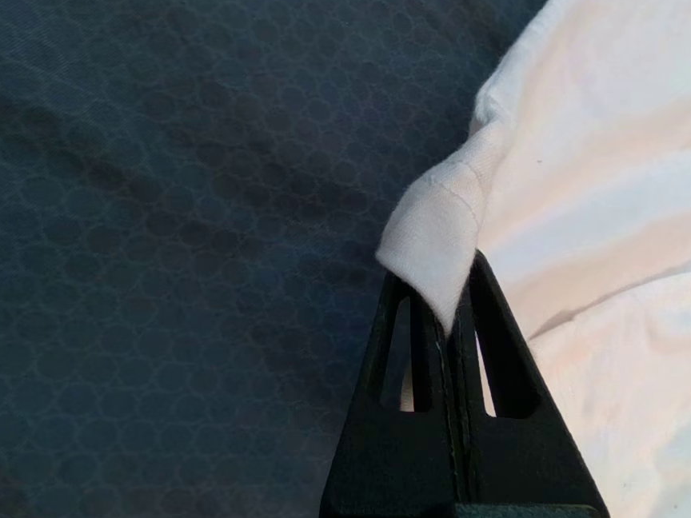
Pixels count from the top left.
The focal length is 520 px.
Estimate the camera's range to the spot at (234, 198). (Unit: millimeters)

Approx. 142 mm

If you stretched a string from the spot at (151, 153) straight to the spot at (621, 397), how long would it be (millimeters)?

Approx. 210 mm

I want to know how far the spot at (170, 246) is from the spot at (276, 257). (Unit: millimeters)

Approx. 28 mm

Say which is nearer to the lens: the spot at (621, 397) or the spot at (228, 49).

The spot at (228, 49)

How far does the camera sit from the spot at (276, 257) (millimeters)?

Approx. 146 mm

